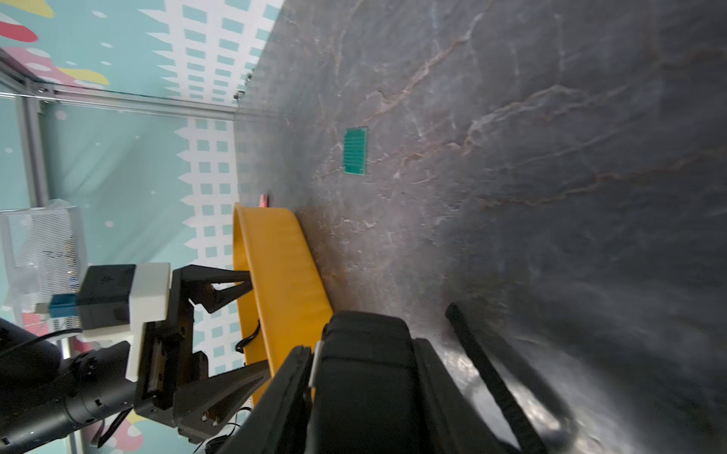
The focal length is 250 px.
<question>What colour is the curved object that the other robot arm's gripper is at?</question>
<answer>It is yellow-orange.</answer>
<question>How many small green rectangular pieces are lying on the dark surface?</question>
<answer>There is one small green piece on the surface.</answer>
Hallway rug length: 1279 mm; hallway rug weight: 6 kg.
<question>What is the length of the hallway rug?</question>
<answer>1279 mm</answer>
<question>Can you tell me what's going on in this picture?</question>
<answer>A wrist camera looks over a dark, marble-patterned surface with a small ridged piece on it, while another robot arm's gripper is at a curved object near the edge, in front of a patterned backdrop.</answer>
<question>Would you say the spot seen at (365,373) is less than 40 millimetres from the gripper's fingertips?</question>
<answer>yep</answer>
